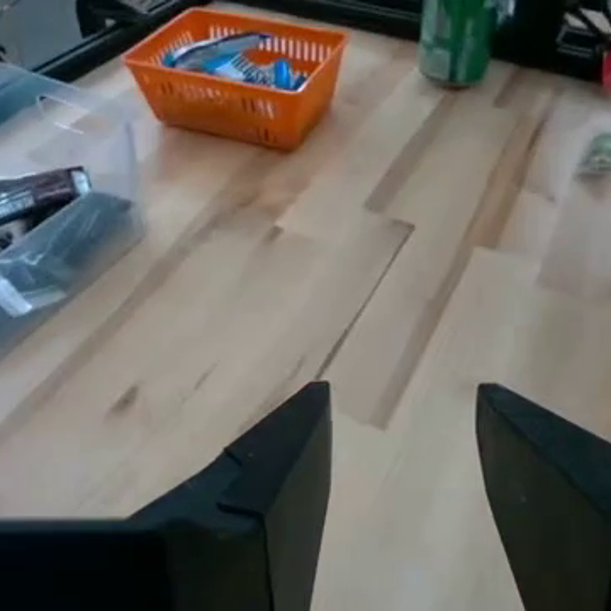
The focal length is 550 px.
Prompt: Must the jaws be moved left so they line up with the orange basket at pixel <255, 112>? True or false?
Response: True

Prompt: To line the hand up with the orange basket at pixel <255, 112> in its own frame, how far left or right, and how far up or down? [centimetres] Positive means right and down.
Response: -8.7, -5.4

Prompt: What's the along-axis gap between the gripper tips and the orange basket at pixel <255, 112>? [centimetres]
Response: 34.1

